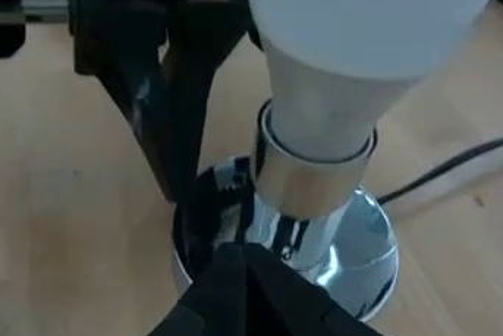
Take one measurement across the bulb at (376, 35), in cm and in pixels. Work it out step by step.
Actual size ≈ 5.2 cm
Edge pixels: (261, 35), (464, 35)
Apparent size = 464 - 261 = 203 px
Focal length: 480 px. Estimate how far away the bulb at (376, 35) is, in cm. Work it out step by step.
Depth = focal length · actual size / apparent size = 480 · 5.2 / 203 = 12.3 cm
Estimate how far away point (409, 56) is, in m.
0.122
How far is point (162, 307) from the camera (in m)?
0.201
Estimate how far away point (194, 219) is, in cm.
21.8
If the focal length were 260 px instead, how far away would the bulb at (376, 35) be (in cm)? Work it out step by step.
Depth = focal length · actual size / apparent size = 260 · 5.2 / 203 = 6.7 cm
